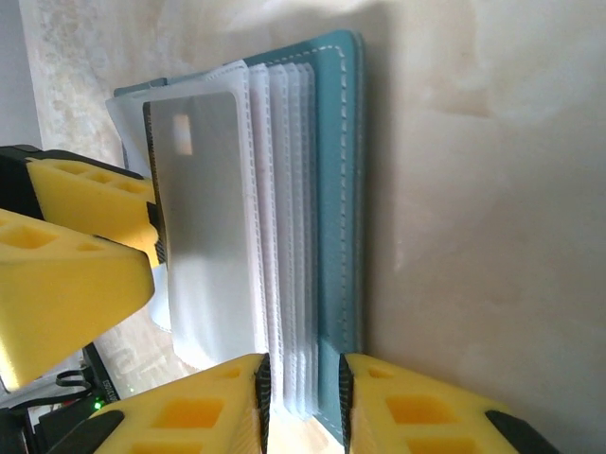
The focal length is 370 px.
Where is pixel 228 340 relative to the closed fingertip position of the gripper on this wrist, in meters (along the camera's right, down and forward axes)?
(-0.024, -0.001, 0.021)

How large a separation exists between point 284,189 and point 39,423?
425mm

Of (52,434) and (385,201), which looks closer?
(385,201)

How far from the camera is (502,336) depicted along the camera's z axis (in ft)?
0.230

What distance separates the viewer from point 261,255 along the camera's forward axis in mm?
89

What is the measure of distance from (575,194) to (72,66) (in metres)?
0.315

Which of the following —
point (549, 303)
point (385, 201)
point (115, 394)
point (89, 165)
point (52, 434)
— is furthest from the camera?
point (115, 394)

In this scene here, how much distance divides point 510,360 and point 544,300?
0.047ft

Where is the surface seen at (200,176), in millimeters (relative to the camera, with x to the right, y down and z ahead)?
(-29, -15, 103)

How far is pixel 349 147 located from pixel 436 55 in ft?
0.077

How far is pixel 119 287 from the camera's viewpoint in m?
0.100

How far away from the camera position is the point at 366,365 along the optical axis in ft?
0.268

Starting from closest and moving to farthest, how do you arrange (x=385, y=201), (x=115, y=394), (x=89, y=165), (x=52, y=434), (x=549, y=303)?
(x=549, y=303), (x=385, y=201), (x=89, y=165), (x=52, y=434), (x=115, y=394)

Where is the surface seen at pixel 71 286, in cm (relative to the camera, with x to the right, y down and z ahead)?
(-5.7, 1.4, 9.1)

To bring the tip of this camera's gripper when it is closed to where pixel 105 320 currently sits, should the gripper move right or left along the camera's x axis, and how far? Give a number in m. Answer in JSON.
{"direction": "left", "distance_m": 0.053}

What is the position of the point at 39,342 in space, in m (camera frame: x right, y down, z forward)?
(-0.063, 0.027, 0.088)

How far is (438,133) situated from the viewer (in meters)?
0.071

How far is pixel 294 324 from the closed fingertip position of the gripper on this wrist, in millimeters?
12

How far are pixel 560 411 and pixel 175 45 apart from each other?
0.161 metres

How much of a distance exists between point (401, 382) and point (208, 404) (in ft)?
0.123

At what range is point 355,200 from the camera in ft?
0.269

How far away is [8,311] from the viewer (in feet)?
0.268

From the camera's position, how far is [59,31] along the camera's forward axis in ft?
0.894

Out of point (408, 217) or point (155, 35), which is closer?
point (408, 217)

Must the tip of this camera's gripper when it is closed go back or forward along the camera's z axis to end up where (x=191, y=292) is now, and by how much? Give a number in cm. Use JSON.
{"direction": "forward", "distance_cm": 3.3}

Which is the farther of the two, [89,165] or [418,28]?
[89,165]

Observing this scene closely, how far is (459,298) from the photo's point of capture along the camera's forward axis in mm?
75
